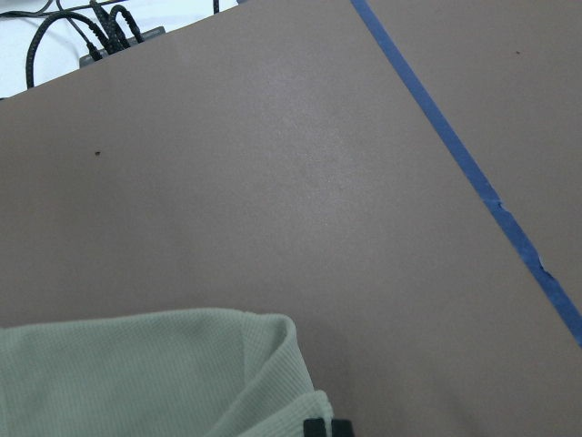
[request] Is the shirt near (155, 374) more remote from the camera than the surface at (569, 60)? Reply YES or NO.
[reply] NO
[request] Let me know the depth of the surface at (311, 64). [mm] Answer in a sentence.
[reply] In camera coordinates, the surface at (311, 64) has a depth of 302 mm.
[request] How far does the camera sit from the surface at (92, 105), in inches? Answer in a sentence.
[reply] From the viewpoint of this photo, the surface at (92, 105) is 11.9 in away.
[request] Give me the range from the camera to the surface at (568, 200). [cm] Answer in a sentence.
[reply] Measured from the camera, the surface at (568, 200) is 24.9 cm away.
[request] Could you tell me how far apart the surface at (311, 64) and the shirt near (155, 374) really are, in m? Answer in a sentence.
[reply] The real-world distance between the surface at (311, 64) and the shirt near (155, 374) is approximately 0.227 m.
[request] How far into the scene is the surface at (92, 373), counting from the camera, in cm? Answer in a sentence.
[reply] The surface at (92, 373) is at a depth of 23.3 cm.
